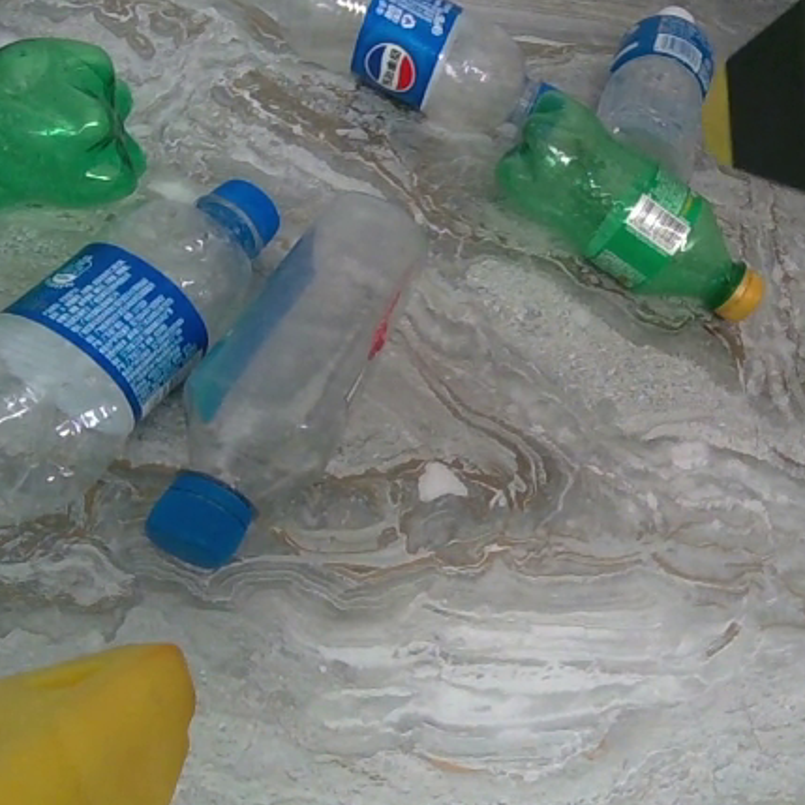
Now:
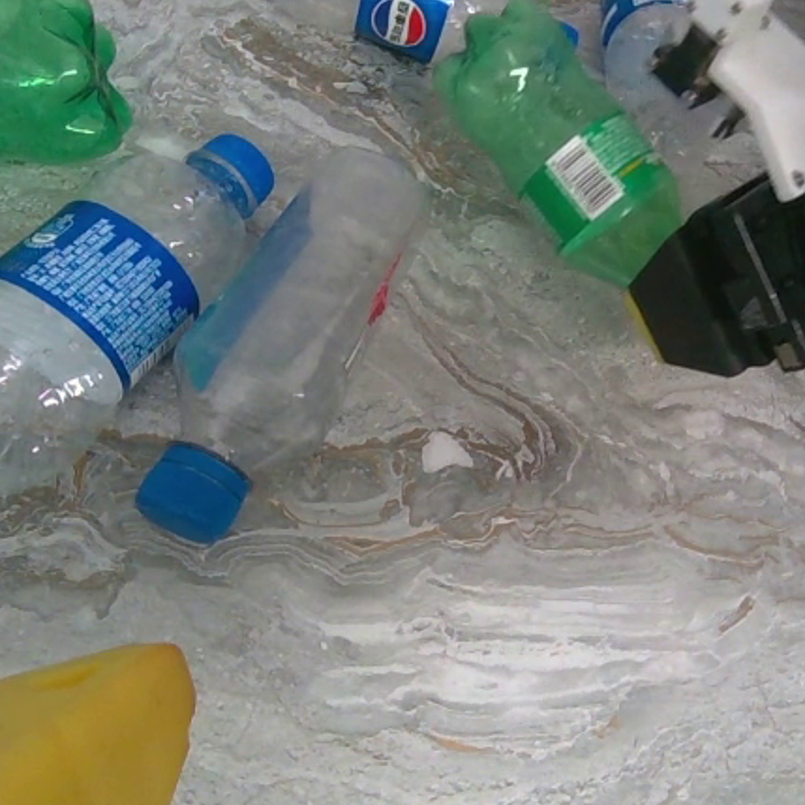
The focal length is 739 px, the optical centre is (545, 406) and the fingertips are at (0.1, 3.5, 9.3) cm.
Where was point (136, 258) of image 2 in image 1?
[150, 296]
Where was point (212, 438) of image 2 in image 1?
[219, 467]
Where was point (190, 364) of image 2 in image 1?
[198, 398]
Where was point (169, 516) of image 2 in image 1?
[176, 542]
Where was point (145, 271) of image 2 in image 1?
[158, 309]
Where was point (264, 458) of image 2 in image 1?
[267, 487]
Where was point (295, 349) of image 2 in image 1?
[299, 383]
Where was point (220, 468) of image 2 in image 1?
[226, 495]
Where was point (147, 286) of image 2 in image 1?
[160, 323]
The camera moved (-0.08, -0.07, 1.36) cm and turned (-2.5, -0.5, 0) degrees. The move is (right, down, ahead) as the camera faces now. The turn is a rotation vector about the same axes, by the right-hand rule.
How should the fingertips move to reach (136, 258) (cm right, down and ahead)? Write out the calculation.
In image 1: (150, 296)
Lens distortion: small, but the shift is too small to rely on once the turn is undone
Estimated depth ≈ 24.1 cm
Right of the camera ≈ -13.5 cm
Down from the camera ≈ -4.9 cm
Offset = (right, down, depth) − fingertips = (-13.5, -4.9, 24.1) − (0.1, 3.5, 9.3) = (-13.6, -8.4, 14.8) cm
Between the fingers? no
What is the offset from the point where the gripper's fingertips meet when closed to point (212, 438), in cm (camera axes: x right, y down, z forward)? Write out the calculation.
In image 1: (219, 467)
Lens distortion: small
Corrected for the turn = (219, 467) rotated by (2.5, 0.5, 0) degrees = (228, 434)
Disparity in x = 228 − 212 = 16 px
Pixels from centre = 228 − 545 = -317 px
Depth = (focal length × move right − pixels from centre × move ahead) / disparity = (739 × (-0.08) − (-317) × 1.36) / 16 = (-59.12 − (-431.12)) / 16 = 372 / 16 = 23.2 cm
Right of the camera = (x − centre x) × depth / focal length = (212 − 545) × 23.2 / 739 = -10.5 cm
Down from the camera = (y − centre y) × depth / focal length = (438 − 406) × 23.2 / 739 = 1.0 cm
Offset = (right, down, depth) − fingertips = (-10.5, 1.0, 23.2) − (0.1, 3.5, 9.3) = (-10.6, -2.5, 13.9) cm
Between the fingers? no
